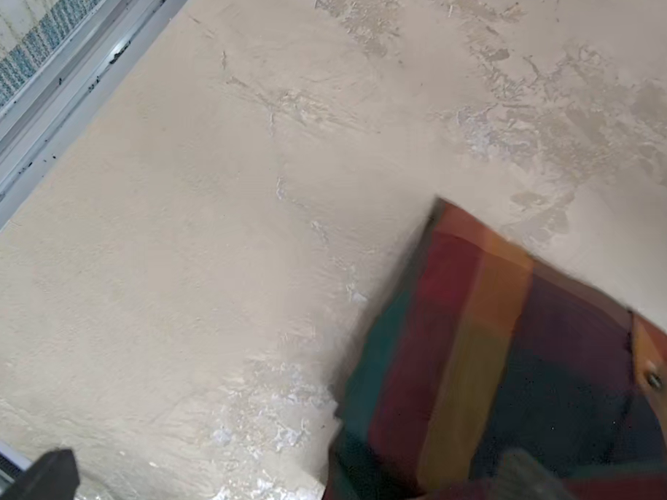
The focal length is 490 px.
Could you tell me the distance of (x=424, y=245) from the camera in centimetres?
36.7

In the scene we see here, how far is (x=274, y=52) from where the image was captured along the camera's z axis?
0.38 m

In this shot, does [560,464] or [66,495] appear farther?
[560,464]

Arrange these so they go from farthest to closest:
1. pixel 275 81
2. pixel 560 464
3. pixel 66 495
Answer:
pixel 275 81, pixel 560 464, pixel 66 495

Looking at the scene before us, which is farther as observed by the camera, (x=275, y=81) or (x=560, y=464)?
(x=275, y=81)

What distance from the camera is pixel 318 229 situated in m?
0.36

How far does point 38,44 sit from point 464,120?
35.6 centimetres

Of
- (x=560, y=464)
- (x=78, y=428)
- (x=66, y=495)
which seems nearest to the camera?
(x=66, y=495)

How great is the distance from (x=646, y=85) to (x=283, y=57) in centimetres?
31.7

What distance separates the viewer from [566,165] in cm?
41.1

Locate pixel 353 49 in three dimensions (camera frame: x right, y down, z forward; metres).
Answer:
(0.015, -0.156, 0.394)

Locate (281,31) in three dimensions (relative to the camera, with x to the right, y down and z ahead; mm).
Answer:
(-44, -168, 384)

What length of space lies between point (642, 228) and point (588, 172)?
2.24 inches

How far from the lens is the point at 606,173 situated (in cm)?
41.8

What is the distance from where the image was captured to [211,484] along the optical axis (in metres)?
0.31

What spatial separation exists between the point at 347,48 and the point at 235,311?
218mm

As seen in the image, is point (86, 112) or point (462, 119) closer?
point (86, 112)

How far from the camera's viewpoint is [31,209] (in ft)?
1.05

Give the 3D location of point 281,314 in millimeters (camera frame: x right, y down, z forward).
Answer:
(-39, 40, 342)

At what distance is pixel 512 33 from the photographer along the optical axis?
42.9 cm

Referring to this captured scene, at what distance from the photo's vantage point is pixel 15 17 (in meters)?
0.33

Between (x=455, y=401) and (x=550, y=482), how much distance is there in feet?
0.82

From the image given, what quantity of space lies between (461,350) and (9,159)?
0.35m
